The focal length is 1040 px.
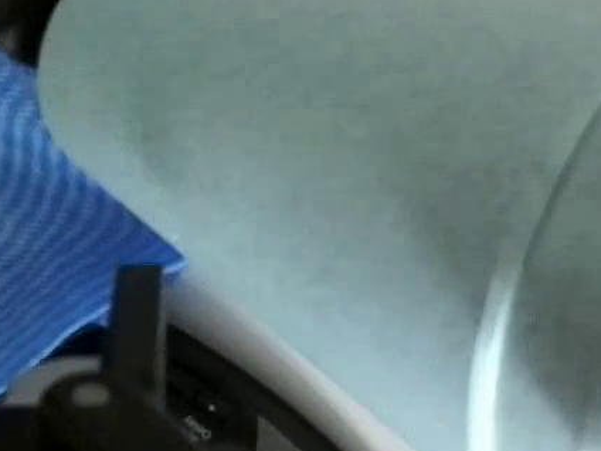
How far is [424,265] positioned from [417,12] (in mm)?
39

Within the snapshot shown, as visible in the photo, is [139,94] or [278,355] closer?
[139,94]

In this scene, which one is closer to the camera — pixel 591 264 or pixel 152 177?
pixel 591 264

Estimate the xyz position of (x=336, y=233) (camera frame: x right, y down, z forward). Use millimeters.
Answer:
(5, 1, 150)

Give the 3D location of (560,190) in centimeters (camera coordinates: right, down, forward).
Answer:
(3.0, -0.4, 12.6)

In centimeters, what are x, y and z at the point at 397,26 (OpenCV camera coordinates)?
(1.4, -2.9, 15.3)

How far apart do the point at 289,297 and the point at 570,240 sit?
0.169 feet

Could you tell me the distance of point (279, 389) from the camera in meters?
0.282

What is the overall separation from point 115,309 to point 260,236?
30 millimetres

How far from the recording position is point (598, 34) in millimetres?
133

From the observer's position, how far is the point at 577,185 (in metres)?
0.126

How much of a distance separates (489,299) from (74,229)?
0.525 feet

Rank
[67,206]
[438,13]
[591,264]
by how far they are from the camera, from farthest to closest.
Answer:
[67,206] > [438,13] > [591,264]

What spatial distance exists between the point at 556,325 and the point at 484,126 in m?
0.026

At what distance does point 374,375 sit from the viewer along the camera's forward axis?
6.00 inches

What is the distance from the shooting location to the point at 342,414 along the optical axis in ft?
0.907

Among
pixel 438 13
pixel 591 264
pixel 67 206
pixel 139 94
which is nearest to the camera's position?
pixel 591 264

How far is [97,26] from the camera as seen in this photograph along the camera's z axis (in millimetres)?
198

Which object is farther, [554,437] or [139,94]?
[139,94]

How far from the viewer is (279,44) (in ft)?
0.534

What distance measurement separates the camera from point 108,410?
0.116 m

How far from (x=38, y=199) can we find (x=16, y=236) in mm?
12

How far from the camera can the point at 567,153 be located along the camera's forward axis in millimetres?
126
